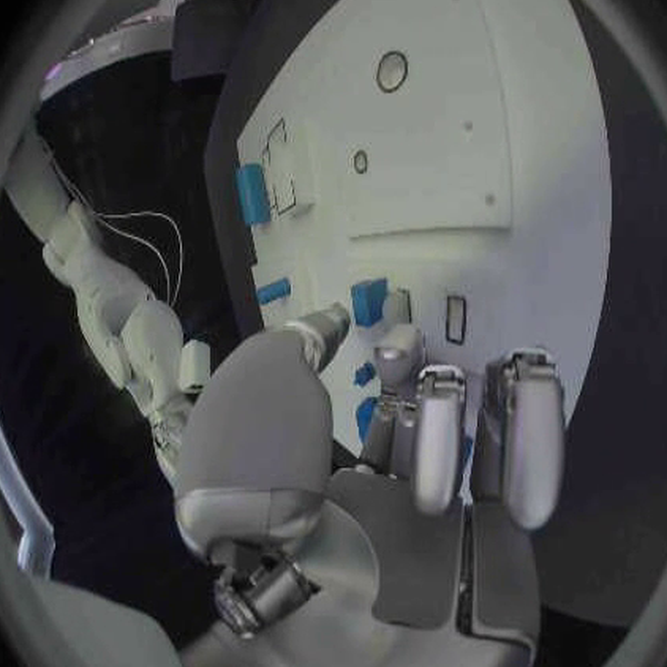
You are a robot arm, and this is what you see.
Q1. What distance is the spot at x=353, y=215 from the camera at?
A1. approximately 14.3cm

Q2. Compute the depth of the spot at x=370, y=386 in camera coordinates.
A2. approximately 20.3cm

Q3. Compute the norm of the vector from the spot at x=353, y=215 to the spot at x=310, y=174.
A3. approximately 5.5cm

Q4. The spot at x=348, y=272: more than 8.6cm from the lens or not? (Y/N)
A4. Y

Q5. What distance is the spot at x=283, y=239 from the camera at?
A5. approximately 23.0cm

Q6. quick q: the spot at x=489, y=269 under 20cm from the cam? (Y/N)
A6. Y

